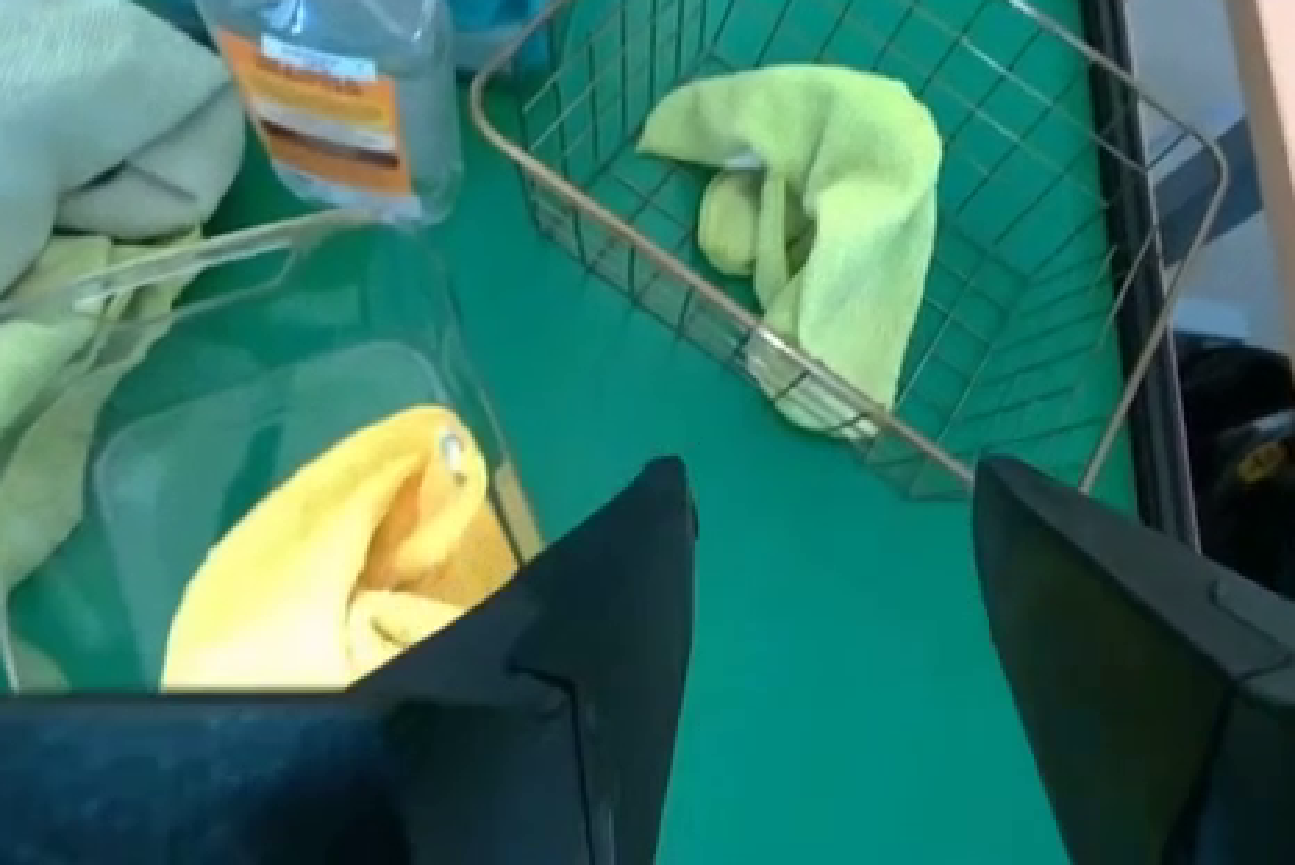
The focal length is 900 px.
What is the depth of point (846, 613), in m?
0.437
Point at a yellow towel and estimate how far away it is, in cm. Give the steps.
Position in the image: (343, 563)
Opposite edges: (162, 677), (487, 473)
Apparent size = √((487 - 162)² + (677 - 473)²) = 384 px
True size ≈ 13.6 cm
Distance = focal length × true size / apparent size = 900 × 13.6 / 384 = 31.9 cm
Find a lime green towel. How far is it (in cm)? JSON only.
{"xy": [815, 198], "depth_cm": 43.0}
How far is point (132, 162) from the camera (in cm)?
37.9
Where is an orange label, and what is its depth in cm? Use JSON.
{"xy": [329, 68], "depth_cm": 32.3}
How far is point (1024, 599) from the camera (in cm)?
8.9
